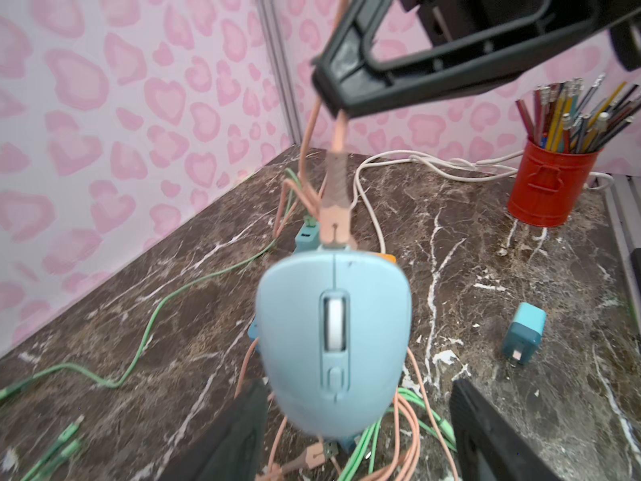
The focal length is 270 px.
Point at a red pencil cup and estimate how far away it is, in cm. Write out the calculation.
Position in the image: (548, 182)
Opposite edges: (537, 226), (561, 153)
Size in pixels = sqrt((561 - 537)**2 + (226 - 153)**2) = 77 px
Real size ~ 11.1 cm
Depth = focal length * real size / size in pixels = 270 * 11.1 / 77 = 38.9 cm
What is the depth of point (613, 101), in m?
0.356
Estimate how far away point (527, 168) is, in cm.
40.6
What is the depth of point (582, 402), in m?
0.258
